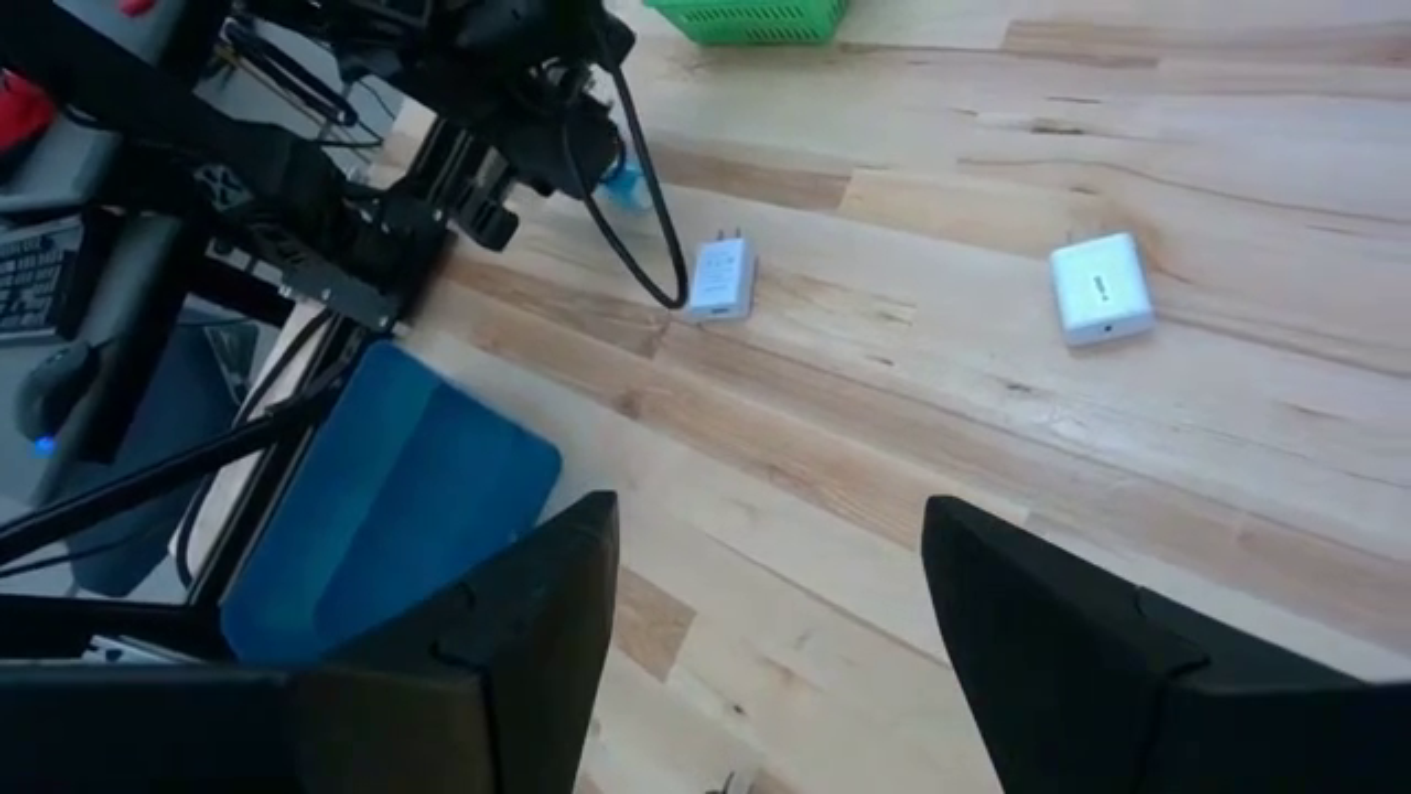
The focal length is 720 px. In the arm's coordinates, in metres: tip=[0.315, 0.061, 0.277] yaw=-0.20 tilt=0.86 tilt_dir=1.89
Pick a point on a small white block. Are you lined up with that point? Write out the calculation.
Small white block: pixel (724, 274)
Going straight down, the gripper lands at: (1030, 625)
Offset right in the image ≈ -0.150 m
Offset up in the image ≈ 0.223 m
Image right, in the arm's axes = (cos(yaw), sin(yaw)) = (cos(-0.20), sin(-0.20)) = (0.980, -0.199)
Image up, in the arm's axes = (-sin(yaw), cos(yaw)) = (0.199, 0.980)
Move = offset right * image right + offset up * image up = -0.150 * (0.980, -0.199) + 0.223 * (0.199, 0.980) = (-0.103, 0.248) m
Target = tip + move = (0.315, 0.061) + (-0.103, 0.248) = (0.212, 0.309) m
Distance to move = sqrt((-0.103)^2 + 0.248^2) = 0.269 m
Lined up (within 0.02 m)? 0.269 >= 0.02, so no
